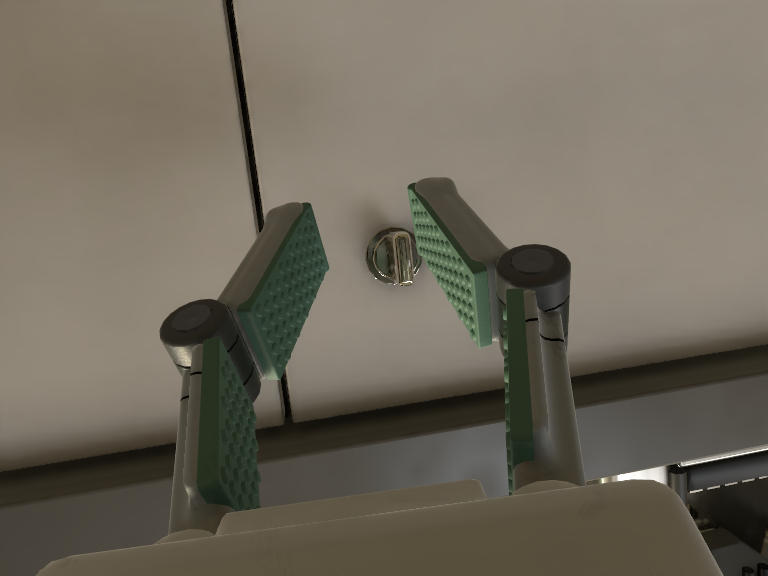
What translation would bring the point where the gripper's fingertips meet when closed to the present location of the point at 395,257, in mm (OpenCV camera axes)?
(10, 0, 70)

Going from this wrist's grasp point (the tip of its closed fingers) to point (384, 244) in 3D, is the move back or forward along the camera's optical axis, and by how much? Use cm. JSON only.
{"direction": "forward", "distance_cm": 8.7}

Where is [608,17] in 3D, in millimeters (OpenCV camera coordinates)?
(108, -130, 256)

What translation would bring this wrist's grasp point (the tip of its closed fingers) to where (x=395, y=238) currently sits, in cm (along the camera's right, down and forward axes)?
(1.0, -0.8, 6.9)

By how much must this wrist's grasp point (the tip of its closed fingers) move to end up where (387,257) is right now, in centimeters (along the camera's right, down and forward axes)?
(0.7, -0.1, 8.8)

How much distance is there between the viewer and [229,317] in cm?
12.1

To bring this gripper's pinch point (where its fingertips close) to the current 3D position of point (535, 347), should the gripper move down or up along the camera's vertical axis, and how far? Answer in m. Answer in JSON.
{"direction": "down", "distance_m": 0.024}

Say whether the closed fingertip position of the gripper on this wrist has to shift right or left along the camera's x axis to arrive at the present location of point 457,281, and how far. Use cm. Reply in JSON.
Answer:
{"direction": "right", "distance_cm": 2.3}

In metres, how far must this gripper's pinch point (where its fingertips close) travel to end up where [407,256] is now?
0.071

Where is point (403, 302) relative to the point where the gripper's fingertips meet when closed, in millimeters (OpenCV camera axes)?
(15, 21, 100)

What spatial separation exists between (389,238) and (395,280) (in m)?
0.019

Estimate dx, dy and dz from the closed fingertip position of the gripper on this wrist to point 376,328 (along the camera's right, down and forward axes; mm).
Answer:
(1, 33, 99)

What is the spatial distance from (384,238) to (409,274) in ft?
0.083

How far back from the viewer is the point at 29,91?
0.221 m

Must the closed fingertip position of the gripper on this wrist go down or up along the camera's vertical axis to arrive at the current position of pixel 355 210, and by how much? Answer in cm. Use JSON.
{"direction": "up", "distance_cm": 2.3}

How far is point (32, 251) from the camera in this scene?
0.229 metres

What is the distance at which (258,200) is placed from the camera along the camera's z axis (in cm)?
26.1

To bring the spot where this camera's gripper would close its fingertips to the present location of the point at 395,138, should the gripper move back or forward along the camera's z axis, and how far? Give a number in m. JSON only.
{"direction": "forward", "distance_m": 0.089}

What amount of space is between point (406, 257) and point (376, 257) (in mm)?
22

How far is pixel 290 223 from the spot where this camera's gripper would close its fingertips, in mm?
23
